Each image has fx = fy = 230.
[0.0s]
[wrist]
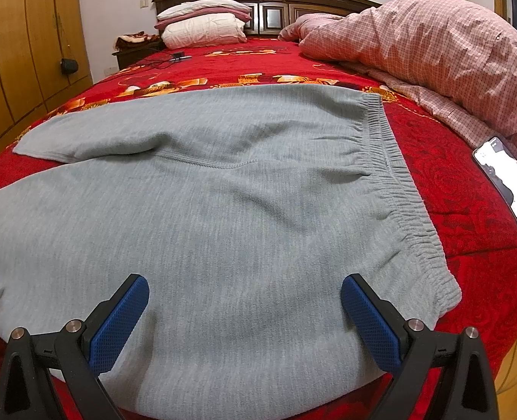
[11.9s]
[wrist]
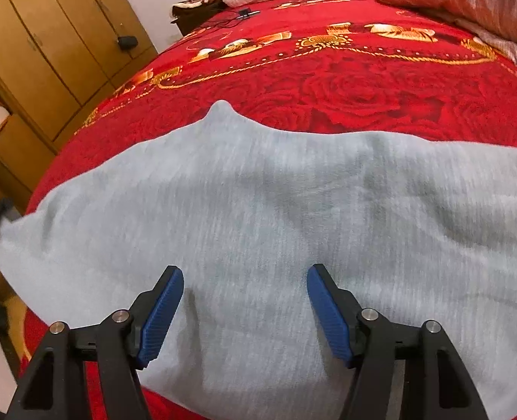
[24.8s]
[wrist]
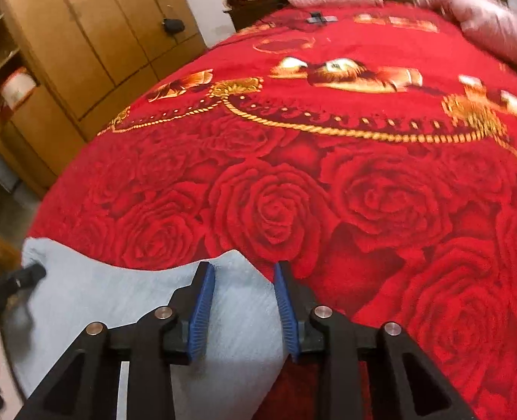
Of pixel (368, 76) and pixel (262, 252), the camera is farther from pixel (368, 76).
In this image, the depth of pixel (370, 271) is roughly 104 millimetres.
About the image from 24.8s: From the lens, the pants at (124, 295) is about 117 millimetres away.
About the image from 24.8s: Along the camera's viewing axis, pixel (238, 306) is 102 millimetres out.
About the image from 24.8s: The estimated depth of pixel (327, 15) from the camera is 626 millimetres.
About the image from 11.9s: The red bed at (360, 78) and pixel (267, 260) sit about 184 millimetres from each other.
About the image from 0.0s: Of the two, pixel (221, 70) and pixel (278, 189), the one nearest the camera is pixel (278, 189).
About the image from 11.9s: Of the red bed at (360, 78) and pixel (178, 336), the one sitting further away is the red bed at (360, 78).
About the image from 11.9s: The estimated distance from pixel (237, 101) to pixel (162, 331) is 202 millimetres.
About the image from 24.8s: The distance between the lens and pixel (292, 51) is 356 millimetres.
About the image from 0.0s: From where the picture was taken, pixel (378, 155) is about 202 millimetres away.
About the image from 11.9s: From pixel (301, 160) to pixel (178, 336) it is 124 millimetres.
